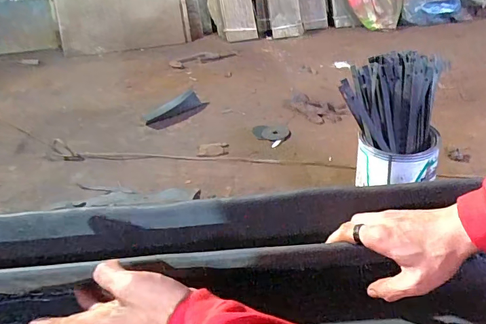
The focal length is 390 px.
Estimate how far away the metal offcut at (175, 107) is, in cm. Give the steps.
Edges: (145, 124), (198, 96)
Physical size ≈ 20.8 cm
Apparent size = √((198 − 145)² + (124 − 96)²) = 60 px
Distance from the camera = focal length × physical size / apparent size = 390 × 20.8 / 60 = 135.2 cm
